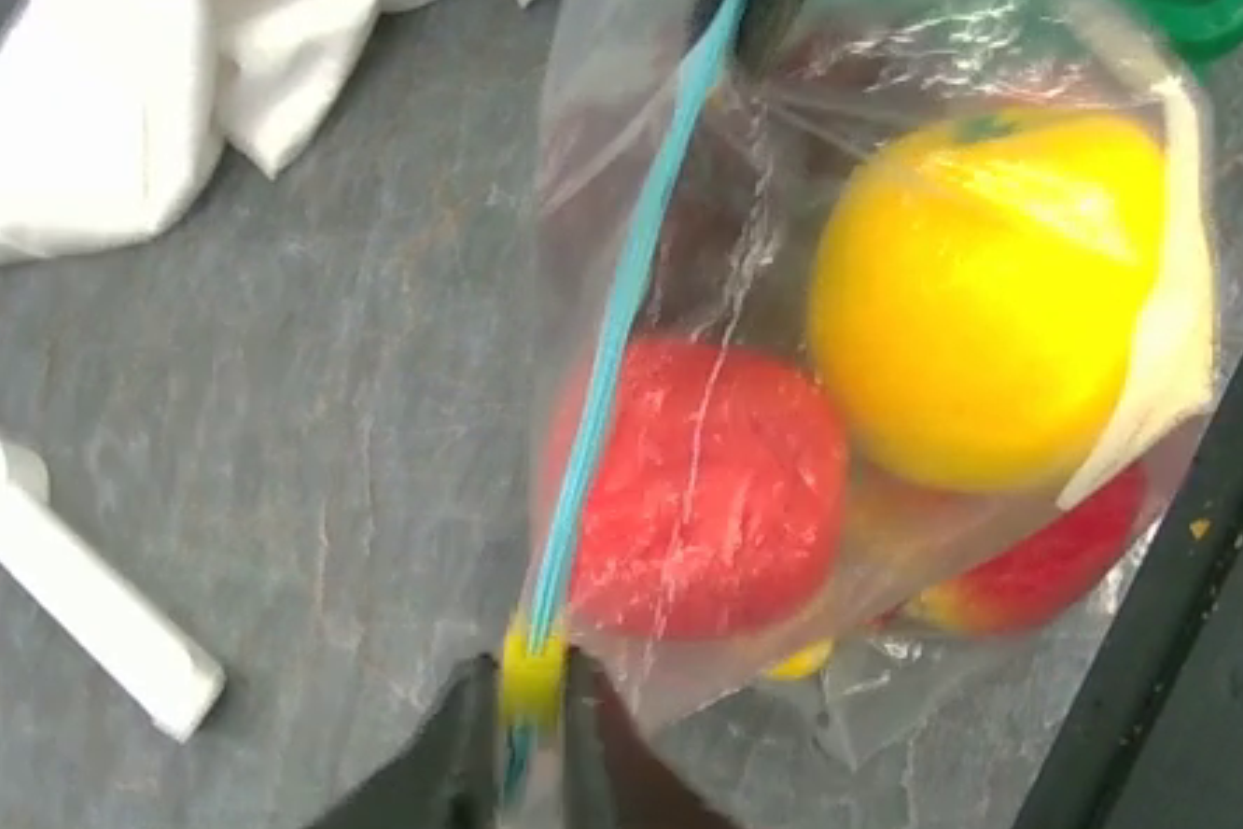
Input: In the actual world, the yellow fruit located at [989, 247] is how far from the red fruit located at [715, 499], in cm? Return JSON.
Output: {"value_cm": 6.9}
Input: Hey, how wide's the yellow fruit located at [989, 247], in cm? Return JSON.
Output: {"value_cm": 5.9}
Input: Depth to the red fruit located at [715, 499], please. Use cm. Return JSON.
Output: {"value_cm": 22.3}
